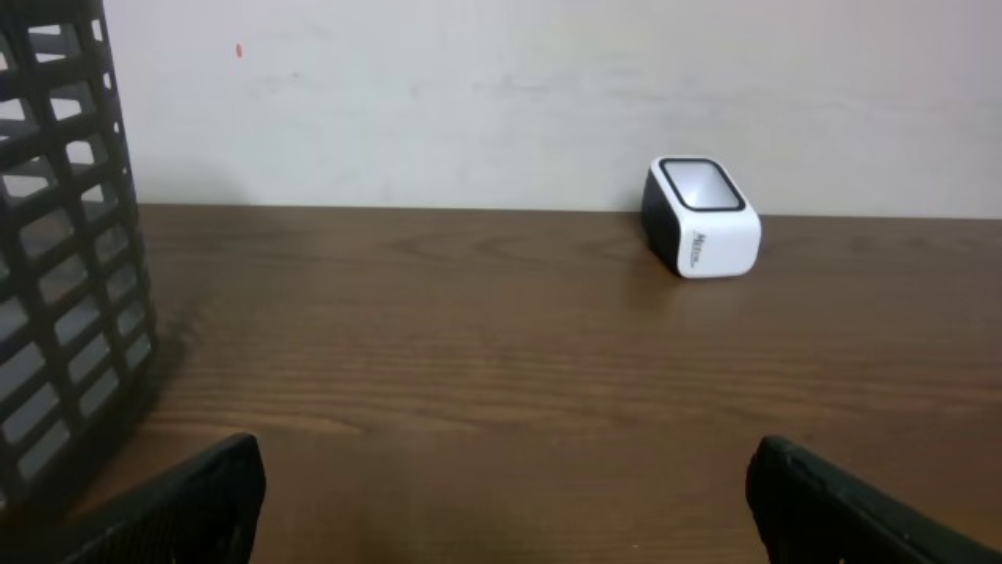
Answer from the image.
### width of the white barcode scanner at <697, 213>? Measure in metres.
0.117 m.

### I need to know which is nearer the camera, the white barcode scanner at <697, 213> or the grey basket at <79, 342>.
The grey basket.

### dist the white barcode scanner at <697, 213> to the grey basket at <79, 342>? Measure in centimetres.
46.7 cm.

